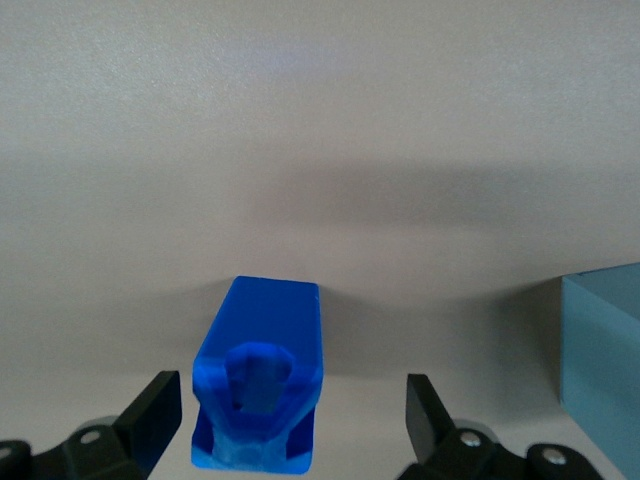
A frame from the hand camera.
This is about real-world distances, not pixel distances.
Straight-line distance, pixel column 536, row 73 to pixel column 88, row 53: 0.21 meters.
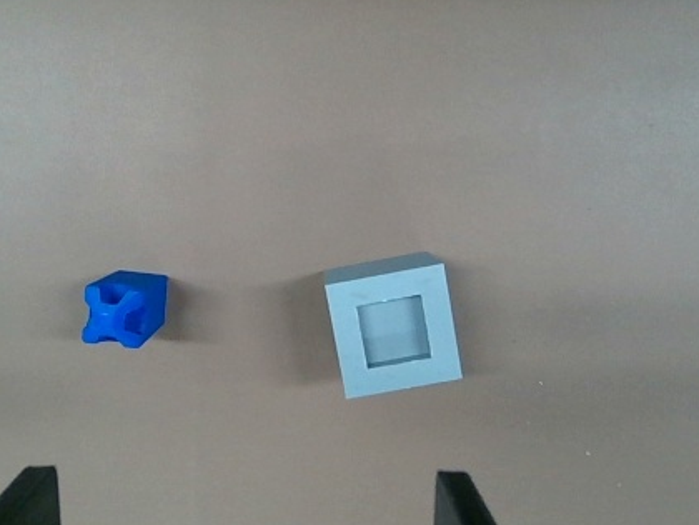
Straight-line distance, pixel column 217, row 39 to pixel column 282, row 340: 0.27 meters.
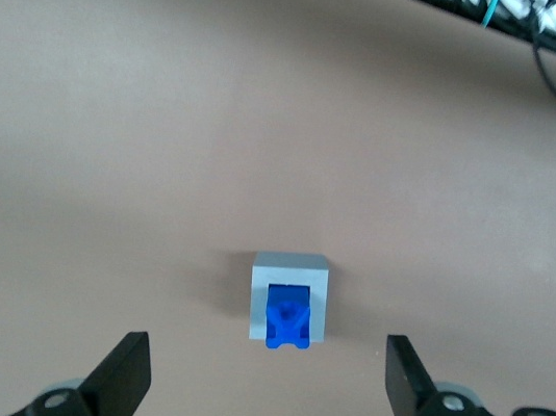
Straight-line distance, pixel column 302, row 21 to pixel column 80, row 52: 0.30 meters.
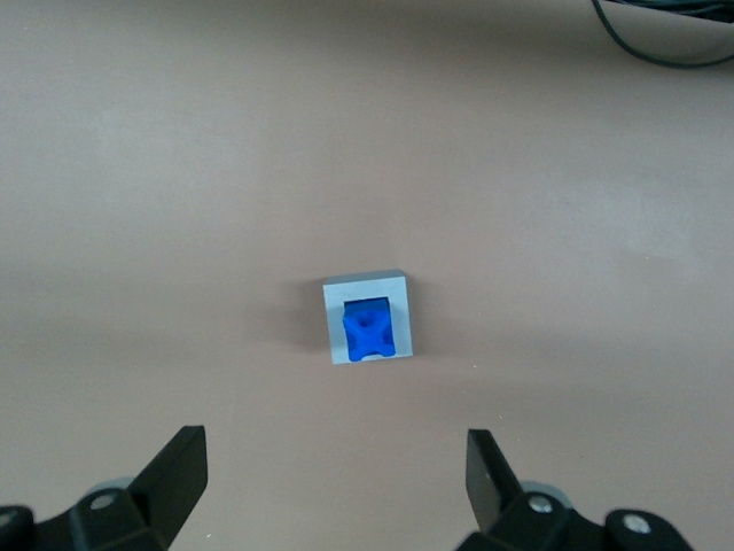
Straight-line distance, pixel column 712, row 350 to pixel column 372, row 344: 0.49 meters.
